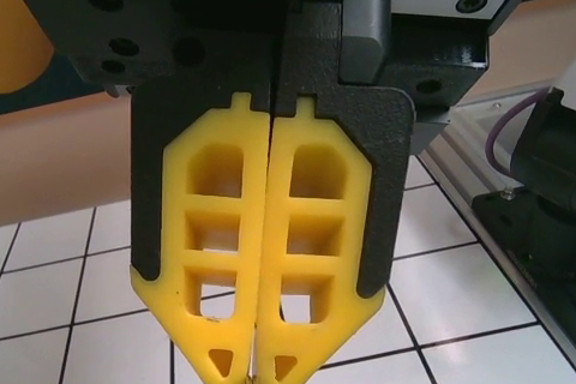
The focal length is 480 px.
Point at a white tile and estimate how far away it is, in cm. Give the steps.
Position in the image: (453, 293)
Endpoints: (400, 304), (507, 282)
Size in the image = √((507 - 400)² + (304 - 282)²) = 109 px
True size ≈ 9.5 cm
Distance = focal length × true size / size in the image = 480 × 9.5 / 109 = 41.8 cm
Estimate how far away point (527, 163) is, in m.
0.344
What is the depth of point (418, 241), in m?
0.463
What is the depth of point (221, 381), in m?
0.097
